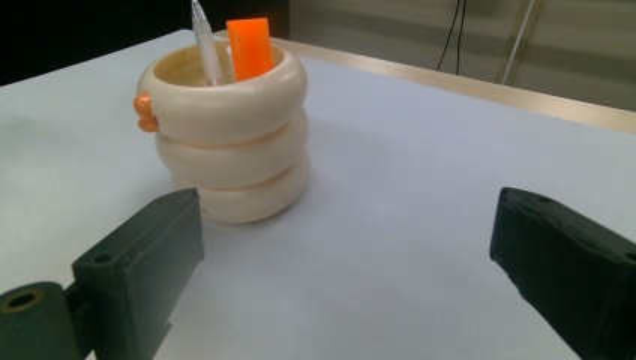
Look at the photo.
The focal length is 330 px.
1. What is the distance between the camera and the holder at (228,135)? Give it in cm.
17.4 cm
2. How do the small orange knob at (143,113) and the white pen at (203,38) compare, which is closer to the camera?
The small orange knob
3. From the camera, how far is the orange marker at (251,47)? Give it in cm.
18.9 cm
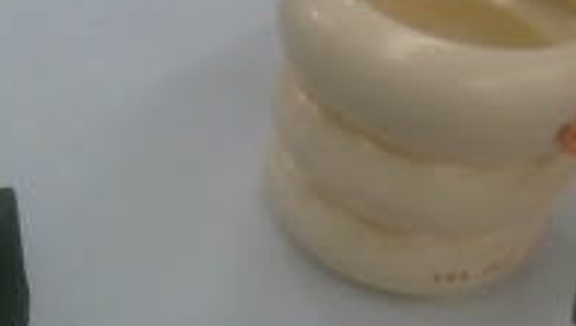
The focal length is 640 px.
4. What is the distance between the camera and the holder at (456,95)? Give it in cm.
15.7 cm
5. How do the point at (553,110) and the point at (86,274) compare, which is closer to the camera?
The point at (553,110)
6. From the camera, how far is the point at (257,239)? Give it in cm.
23.3 cm
